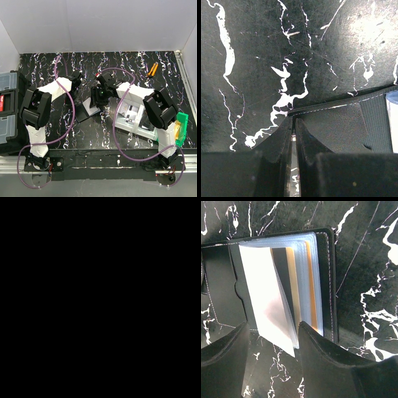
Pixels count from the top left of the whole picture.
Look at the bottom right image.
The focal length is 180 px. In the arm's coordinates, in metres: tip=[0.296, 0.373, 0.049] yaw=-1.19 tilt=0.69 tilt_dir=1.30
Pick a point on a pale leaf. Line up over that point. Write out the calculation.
Pale leaf: pixel (266, 291)
Where the gripper would land: (285, 313)
Gap right in the picture ≈ -0.022 m
Gap up in the picture ≈ 0.016 m
Picture right, in the arm's axes = (cos(yaw), sin(yaw)) = (cos(-1.19), sin(-1.19)) = (0.372, -0.928)
Picture up, in the arm's axes = (-sin(yaw), cos(yaw)) = (0.928, 0.372)
Move = gap right × picture right + gap up × picture up = -0.022 × (0.372, -0.928) + 0.016 × (0.928, 0.372) = (0.007, 0.026) m
Target = tip + move = (0.296, 0.373) + (0.007, 0.026) = (0.303, 0.399) m
Length of the move = √(0.007² + 0.026²) = 0.027 m
Lined up to begin with (within 0.02 m)? 0.027 ≥ 0.02, so no
